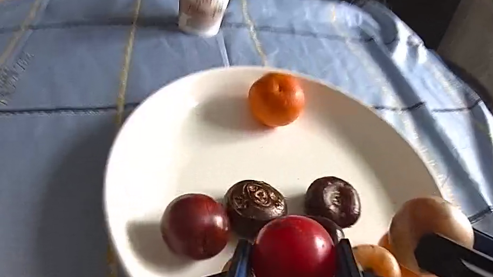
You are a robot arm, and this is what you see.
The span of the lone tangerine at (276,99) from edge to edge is 2 inches.
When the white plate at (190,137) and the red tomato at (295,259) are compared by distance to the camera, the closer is the red tomato.
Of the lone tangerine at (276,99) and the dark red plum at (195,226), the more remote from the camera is the lone tangerine.
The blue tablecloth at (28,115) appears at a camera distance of 9 inches.
